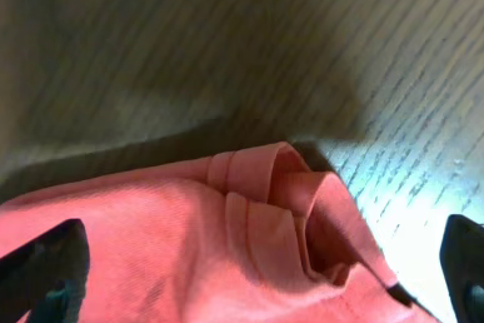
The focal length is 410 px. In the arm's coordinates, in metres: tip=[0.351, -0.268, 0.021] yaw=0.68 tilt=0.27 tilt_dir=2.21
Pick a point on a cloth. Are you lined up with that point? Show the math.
Cloth: at (230, 239)
Spot straight below the gripper: (260, 240)
Error right in the image ≈ -0.008 m
Error up in the image ≈ -0.003 m
Image right, in the arm's axes = (cos(yaw), sin(yaw)) = (cos(0.68), sin(0.68)) = (0.778, 0.629)
Image up, in the arm's axes = (-sin(yaw), cos(yaw)) = (-0.629, 0.778)
Move = error right × image right + error up × image up = -0.008 × (0.778, 0.629) + (-0.003) × (-0.629, 0.778) = (-0.004, -0.007) m
Goal = tip + move = (0.351, -0.268) + (-0.004, -0.007) = (0.347, -0.275) m
Length of the move = √((-0.004)² + (-0.007)²) = 0.008 m
Lined up (within 0.02 m)? 0.008 < 0.02, so yes
